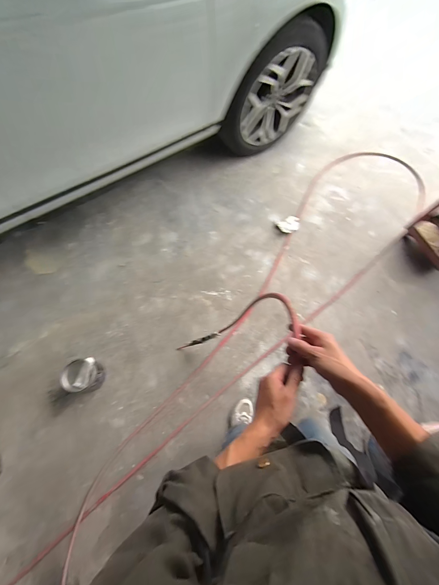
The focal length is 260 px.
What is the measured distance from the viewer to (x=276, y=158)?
1801 mm

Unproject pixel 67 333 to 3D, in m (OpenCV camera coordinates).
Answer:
(-0.874, 0.235, 1.487)

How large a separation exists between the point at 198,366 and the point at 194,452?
1.321ft

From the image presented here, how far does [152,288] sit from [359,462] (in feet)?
4.241

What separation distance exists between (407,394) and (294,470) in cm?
137.3

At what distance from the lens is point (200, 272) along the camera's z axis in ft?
5.234

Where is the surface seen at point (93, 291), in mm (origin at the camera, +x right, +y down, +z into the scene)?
(-754, -7, 1546)

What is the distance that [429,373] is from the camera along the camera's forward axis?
1.429 m

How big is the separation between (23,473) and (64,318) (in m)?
0.779

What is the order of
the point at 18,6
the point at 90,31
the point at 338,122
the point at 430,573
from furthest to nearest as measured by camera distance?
the point at 338,122, the point at 90,31, the point at 18,6, the point at 430,573

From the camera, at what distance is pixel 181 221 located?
1672mm

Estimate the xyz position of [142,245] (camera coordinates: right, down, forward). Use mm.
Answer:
(-479, -293, 1607)

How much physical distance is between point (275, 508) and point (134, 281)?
1.399 m

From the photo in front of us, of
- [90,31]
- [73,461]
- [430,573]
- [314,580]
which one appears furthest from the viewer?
[73,461]

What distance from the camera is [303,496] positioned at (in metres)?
0.317

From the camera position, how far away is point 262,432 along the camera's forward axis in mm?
392

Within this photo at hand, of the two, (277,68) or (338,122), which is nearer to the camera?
(277,68)

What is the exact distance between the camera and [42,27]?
0.824 meters

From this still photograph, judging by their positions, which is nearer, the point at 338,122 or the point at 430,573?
the point at 430,573

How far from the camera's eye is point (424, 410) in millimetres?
1365

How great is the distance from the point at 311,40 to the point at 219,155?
2.476 feet

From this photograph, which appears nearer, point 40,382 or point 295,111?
point 40,382

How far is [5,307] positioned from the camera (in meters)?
1.542
